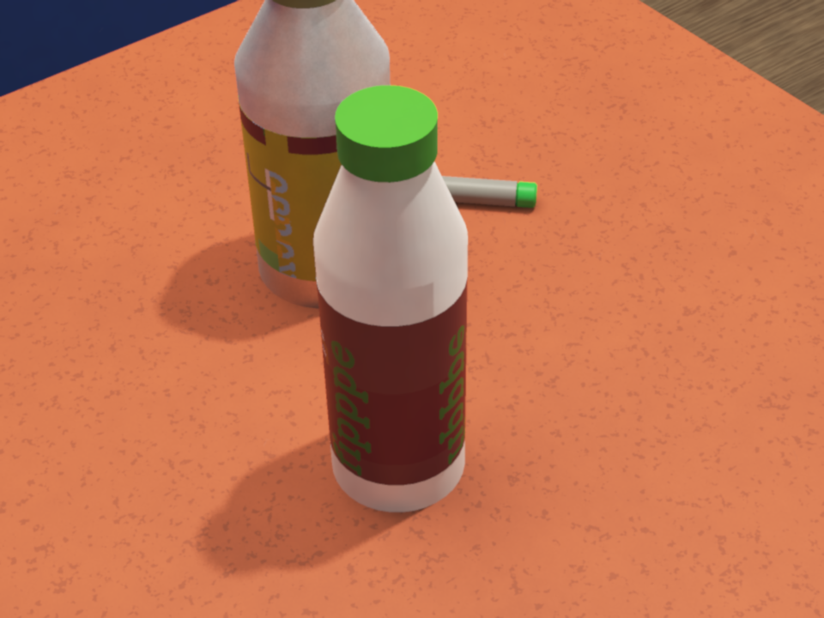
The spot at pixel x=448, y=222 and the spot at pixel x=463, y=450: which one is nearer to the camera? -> the spot at pixel x=448, y=222
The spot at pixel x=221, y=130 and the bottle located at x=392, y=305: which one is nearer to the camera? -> the bottle located at x=392, y=305
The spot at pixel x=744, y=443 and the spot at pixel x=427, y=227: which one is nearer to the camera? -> the spot at pixel x=427, y=227
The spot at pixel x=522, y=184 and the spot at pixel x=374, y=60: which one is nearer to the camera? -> the spot at pixel x=374, y=60
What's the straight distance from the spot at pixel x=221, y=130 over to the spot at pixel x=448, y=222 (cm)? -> approximately 25.9 cm
